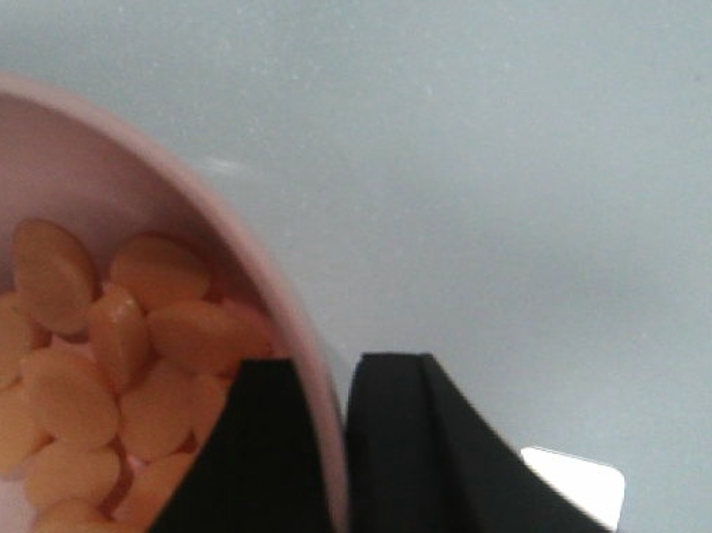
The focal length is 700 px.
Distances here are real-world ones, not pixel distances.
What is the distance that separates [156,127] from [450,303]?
0.08 metres

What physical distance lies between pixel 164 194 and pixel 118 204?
1.1 centimetres

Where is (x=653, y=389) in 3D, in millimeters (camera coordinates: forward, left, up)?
(160, -65, -27)

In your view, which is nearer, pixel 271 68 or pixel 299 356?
pixel 299 356

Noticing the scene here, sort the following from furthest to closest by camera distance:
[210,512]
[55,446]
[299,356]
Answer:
[55,446] → [299,356] → [210,512]

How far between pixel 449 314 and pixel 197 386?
0.193ft

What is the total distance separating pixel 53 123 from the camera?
0.12 meters

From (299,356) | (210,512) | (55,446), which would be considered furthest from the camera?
(55,446)

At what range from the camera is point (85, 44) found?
0.17 meters

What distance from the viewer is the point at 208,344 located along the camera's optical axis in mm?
143

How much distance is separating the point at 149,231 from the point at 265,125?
40 millimetres

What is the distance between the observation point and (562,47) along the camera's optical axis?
15.9 centimetres

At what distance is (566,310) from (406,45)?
0.07m

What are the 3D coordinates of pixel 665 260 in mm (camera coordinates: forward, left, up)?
(160, -69, 1)

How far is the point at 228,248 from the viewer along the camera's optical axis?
0.473 feet

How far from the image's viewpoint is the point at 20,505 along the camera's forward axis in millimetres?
155

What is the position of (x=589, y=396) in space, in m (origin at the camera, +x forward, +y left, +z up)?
(0.161, -0.052, -0.029)

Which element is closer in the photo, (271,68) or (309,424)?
(309,424)

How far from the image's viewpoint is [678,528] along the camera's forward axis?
16.2 cm

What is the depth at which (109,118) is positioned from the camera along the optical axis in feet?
0.55

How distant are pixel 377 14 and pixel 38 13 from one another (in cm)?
8.4

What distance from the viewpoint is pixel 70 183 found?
13.3 centimetres

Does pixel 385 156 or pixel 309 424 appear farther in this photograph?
pixel 385 156
